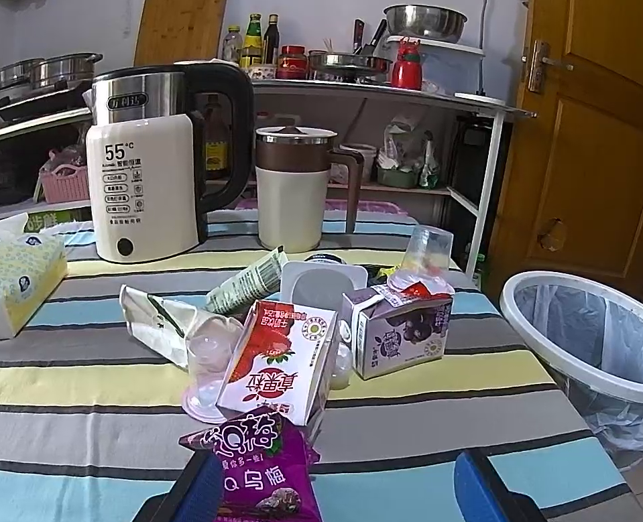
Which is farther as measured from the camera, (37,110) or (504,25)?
(504,25)

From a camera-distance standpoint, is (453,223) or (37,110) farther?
(453,223)

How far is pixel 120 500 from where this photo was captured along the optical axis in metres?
0.167

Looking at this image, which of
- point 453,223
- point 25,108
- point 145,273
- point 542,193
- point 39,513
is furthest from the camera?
point 453,223

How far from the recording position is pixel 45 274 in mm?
346

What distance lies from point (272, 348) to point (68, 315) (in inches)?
9.22

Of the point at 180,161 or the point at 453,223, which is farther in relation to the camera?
the point at 453,223

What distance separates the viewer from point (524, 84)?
1.117 metres

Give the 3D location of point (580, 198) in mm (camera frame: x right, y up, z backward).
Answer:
(900, 265, -1247)

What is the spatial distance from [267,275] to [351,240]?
0.689 ft

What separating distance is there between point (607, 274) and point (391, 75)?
1120mm

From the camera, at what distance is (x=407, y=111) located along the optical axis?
1220 millimetres

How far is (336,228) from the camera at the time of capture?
0.557 meters

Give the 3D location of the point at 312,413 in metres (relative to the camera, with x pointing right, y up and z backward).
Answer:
(-0.005, -0.078, -0.200)

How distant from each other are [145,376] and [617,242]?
1654 millimetres

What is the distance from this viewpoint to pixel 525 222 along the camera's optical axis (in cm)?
129.1

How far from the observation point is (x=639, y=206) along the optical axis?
1.247m

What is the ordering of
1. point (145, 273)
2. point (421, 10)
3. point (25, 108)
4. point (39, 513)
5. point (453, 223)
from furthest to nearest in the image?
point (453, 223) → point (421, 10) → point (25, 108) → point (145, 273) → point (39, 513)

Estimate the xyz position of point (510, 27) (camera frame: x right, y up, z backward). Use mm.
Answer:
(708, 970, -1321)

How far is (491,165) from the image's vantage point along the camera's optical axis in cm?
108.5

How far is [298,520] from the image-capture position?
6.09 inches

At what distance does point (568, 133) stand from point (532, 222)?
0.347m

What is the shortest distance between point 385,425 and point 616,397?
0.209 metres
